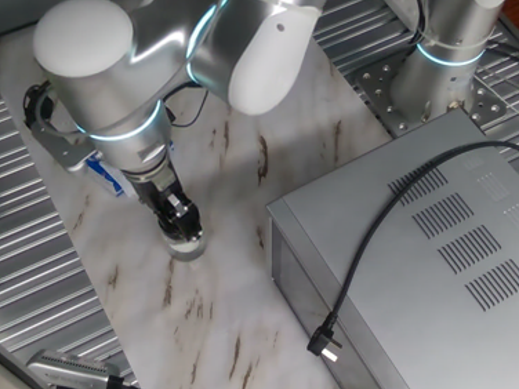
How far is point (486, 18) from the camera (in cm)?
99.6
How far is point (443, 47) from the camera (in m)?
1.053
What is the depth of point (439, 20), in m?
1.016
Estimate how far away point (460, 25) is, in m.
1.003
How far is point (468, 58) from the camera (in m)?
1.074
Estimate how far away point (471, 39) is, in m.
1.029
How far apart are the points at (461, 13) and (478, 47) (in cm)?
9.7
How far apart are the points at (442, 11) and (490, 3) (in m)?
0.074
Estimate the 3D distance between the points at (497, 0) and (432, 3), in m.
0.100
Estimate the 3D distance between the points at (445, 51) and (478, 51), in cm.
6.0
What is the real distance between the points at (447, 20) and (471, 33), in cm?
4.6
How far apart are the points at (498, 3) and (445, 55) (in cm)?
12.2
